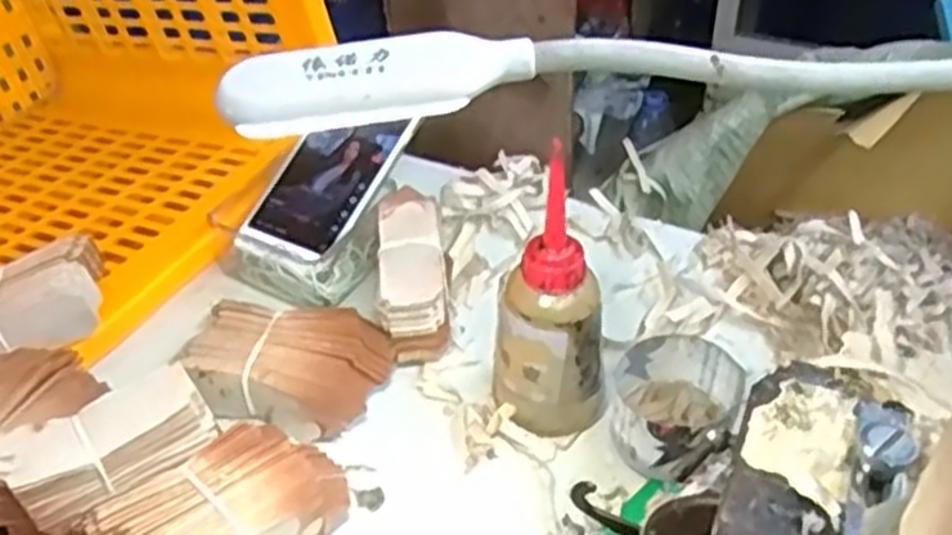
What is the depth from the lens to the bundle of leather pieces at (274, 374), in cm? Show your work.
Edge pixels: (201, 326), (385, 381)
Real span parallel to the image plane ~ 11.7 cm
Span in the image = sqrt((385 - 201)**2 + (381 - 326)**2) = 192 px
Focal length ~ 910 px
Distance from the camera = focal length * real span / span in the image = 910 * 11.7 / 192 = 55.5 cm
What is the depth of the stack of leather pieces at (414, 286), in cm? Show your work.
Edge pixels: (407, 185), (415, 362)
Real span parallel to the image plane ~ 11.6 cm
Span in the image = sqrt((415 - 407)**2 + (362 - 185)**2) = 177 px
Distance from the camera = focal length * real span / span in the image = 910 * 11.6 / 177 = 59.6 cm
